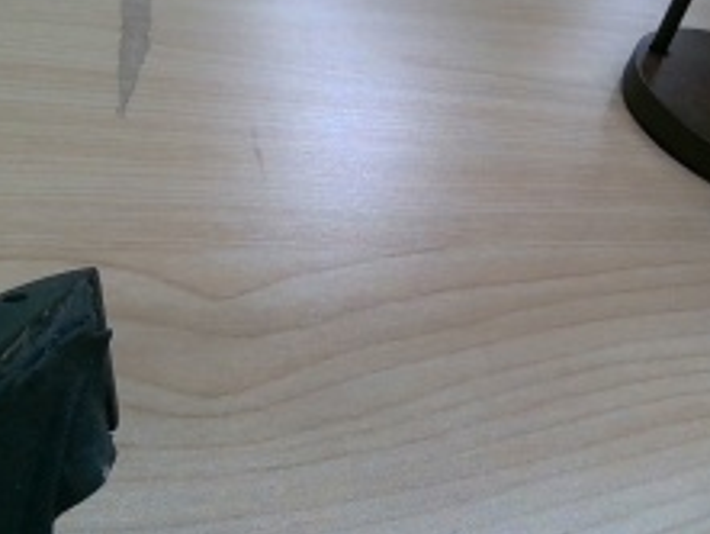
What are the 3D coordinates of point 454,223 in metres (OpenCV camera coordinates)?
(0.027, -0.012, 0.186)

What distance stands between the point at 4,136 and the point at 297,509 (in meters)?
0.12

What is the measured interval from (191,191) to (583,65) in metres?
0.17

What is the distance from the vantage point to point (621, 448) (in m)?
0.14

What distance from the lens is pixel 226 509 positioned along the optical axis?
0.395 feet

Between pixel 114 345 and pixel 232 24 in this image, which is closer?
pixel 114 345

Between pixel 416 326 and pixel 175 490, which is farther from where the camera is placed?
pixel 416 326

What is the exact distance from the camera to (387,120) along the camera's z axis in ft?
0.70

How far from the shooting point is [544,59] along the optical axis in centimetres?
26.4

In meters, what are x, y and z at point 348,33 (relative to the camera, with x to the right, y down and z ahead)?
(-0.002, -0.082, 0.248)

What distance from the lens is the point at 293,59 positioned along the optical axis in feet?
0.75

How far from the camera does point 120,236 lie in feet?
0.53

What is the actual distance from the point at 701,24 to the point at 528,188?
191 millimetres

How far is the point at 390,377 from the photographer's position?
5.75 inches

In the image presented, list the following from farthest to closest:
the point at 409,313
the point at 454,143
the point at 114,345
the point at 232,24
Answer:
the point at 232,24, the point at 454,143, the point at 409,313, the point at 114,345

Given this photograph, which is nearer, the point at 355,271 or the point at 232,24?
the point at 355,271

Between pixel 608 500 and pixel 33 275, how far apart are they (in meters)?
0.13

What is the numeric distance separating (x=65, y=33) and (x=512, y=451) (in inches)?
6.91

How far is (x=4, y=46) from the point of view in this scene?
7.98 inches

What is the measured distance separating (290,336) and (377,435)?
2.9cm

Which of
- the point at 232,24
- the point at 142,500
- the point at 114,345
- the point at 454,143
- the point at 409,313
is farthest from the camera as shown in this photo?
the point at 232,24

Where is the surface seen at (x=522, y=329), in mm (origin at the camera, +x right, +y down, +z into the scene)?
(40, 15, 163)

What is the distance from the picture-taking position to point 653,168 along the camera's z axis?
22.4cm
